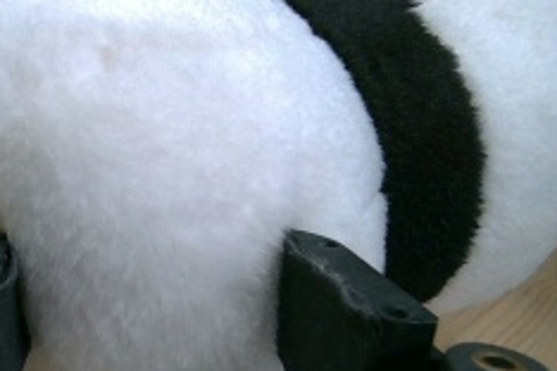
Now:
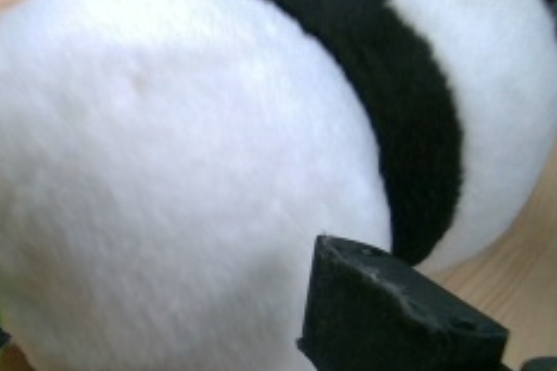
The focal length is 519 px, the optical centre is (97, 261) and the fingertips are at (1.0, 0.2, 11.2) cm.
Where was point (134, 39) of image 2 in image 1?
[110, 11]
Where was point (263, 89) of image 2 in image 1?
[249, 80]
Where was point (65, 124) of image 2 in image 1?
[15, 94]
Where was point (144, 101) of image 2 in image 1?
[107, 76]
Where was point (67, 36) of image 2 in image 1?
[39, 4]
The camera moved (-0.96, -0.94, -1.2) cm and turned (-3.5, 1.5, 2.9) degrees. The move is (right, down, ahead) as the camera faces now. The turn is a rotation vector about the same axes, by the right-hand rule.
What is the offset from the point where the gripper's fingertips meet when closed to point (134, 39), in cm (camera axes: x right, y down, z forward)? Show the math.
Match in image 1: (110, 11)
Lens distortion: small
Corrected for the turn = (110, 11) rotated by (3.5, -1.5, -2.9) degrees = (83, -29)
Parallax in y = -29 − 39 = -68 px
Pixels from centre = -29 − 261 = -290 px
Depth = (focal length × move down − pixels from centre × move ahead) / parallax = (519 × (-0.94) − (-290) × (-1.2)) / (-68) = (-487.86 − 348) / (-68) = -835.86 / (-68) = 12.3 cm
Right of the camera = (x − centre x) × depth / focal length = (134 − 97) × 12.3 / 519 = 0.9 cm
Down from the camera = (y − centre y) × depth / focal length = (39 − 261) × 12.3 / 519 = -5.3 cm
Offset = (right, down, depth) − fingertips = (0.9, -5.3, 12.3) − (1.0, 0.2, 11.2) = (-0.1, -5.5, 1.1) cm
Between the fingers? no
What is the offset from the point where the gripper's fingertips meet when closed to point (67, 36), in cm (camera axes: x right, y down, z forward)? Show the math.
Match in image 1: (39, 4)
Lens distortion: small
Corrected for the turn = (39, 4) rotated by (3.5, -1.5, -2.9) degrees = (9, -34)
Parallax in y = -34 − 36 = -70 px
Pixels from centre = -34 − 261 = -295 px
Depth = (focal length × move down − pixels from centre × move ahead) / parallax = (519 × (-0.94) − (-295) × (-1.2)) / (-70) = (-487.86 − 354) / (-70) = -841.86 / (-70) = 12.0 cm
Right of the camera = (x − centre x) × depth / focal length = (67 − 97) × 12.0 / 519 = -0.7 cm
Down from the camera = (y − centre y) × depth / focal length = (36 − 261) × 12.0 / 519 = -5.2 cm
Offset = (right, down, depth) − fingertips = (-0.7, -5.2, 12.0) − (1.0, 0.2, 11.2) = (-1.7, -5.4, 0.8) cm
Between the fingers? no
